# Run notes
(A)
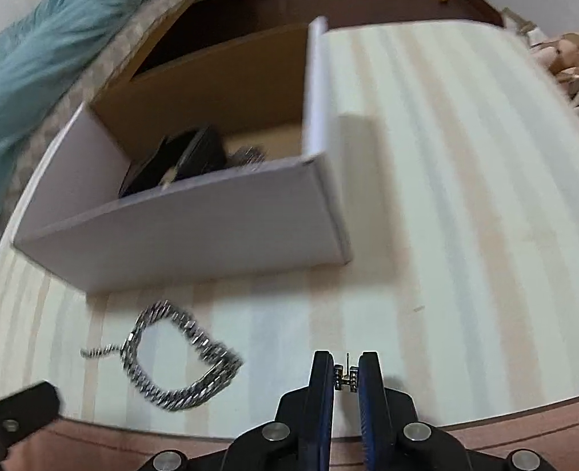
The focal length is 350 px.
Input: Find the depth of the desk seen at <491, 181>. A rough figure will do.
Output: 0.17 m.
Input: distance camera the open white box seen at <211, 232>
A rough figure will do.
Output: 0.15 m.
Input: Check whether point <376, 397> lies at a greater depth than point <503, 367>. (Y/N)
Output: N.
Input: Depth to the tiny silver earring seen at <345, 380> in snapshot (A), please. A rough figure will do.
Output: 0.12 m.
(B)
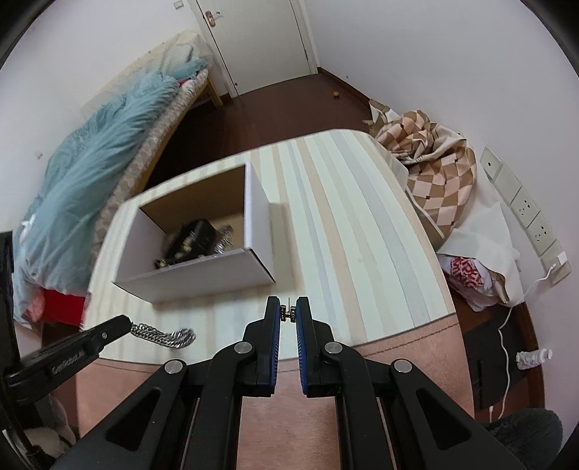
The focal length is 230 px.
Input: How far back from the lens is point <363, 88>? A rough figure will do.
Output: 1.20 m.
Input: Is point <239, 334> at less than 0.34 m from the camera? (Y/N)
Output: Y.
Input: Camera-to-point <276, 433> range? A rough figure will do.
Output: 0.14 m.
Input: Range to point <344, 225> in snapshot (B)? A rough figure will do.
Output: 0.25 m.
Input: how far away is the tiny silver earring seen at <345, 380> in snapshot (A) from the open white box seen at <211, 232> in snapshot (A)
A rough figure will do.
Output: 0.08 m.
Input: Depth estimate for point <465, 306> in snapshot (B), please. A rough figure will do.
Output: 0.51 m.
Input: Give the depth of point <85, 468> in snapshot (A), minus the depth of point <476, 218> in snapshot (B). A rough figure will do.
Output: -0.34 m.
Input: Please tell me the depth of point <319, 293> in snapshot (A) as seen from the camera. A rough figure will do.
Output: 0.16 m.
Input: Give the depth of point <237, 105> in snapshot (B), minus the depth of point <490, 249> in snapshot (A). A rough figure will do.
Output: 1.67 m.
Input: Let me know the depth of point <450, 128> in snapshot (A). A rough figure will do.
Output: 0.20 m.
